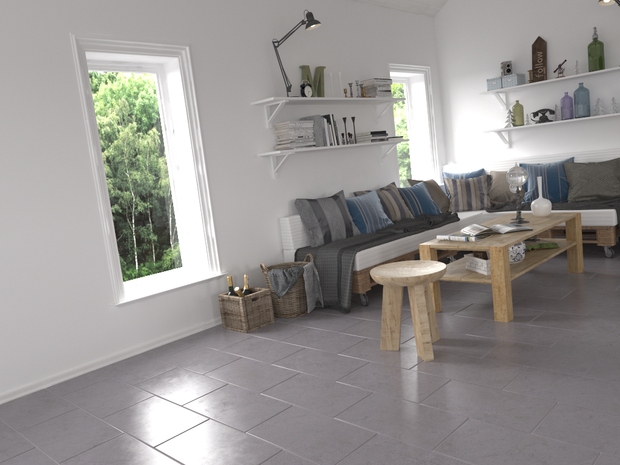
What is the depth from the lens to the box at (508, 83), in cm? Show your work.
Edge pixels: (486, 85), (525, 77)
True span parallel to the image plane ≈ 41.9 cm
Span in pixels = √((525 - 486)² + (85 - 77)²) = 40 px
Focal length ≈ 540 px
Distance = focal length × true span / span in pixels = 540 × 41.9 / 40 = 565.6 cm
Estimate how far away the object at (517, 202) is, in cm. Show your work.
Edge pixels: (516, 185), (519, 224)
True span parallel to the image plane ≈ 31.1 cm
Span in pixels = √((519 - 516)² + (224 - 185)²) = 39 px
Distance = focal length × true span / span in pixels = 540 × 31.1 / 39 = 430.6 cm
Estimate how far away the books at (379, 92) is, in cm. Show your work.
Edge pixels: (365, 92), (391, 92)
True span parallel to the image plane ≈ 25.9 cm
Span in pixels = 391 - 365 = 26 px
Distance = focal length × true span / span in pixels = 540 × 25.9 / 26 = 537.9 cm
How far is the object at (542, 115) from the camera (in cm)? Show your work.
Edge pixels: (529, 117), (555, 114)
True span parallel to the image plane ≈ 26.7 cm
Span in pixels = √((555 - 529)² + (117 - 114)²) = 26 px
Distance = focal length × true span / span in pixels = 540 × 26.7 / 26 = 554.5 cm
